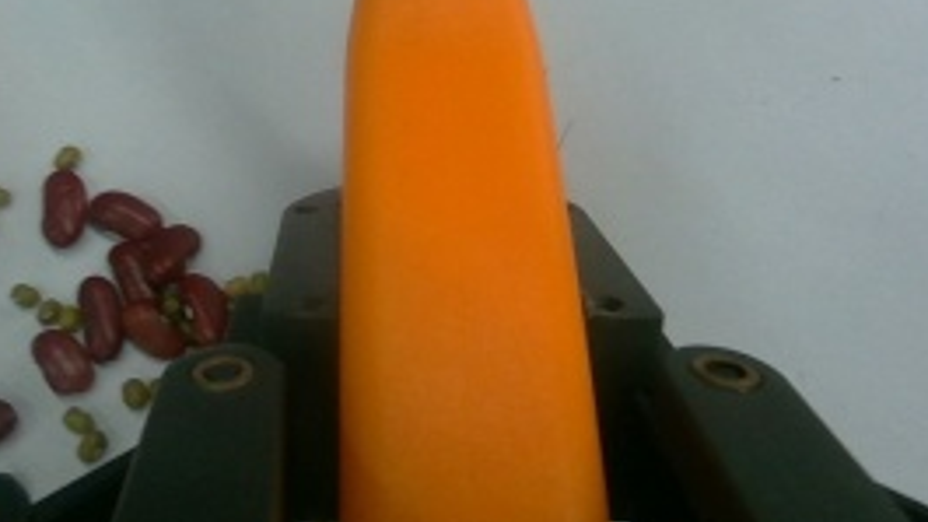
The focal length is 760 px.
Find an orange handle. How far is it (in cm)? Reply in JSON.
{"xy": [471, 474], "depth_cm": 6.6}
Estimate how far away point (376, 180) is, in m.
0.080
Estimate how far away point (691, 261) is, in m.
0.146
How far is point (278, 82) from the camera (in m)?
0.161
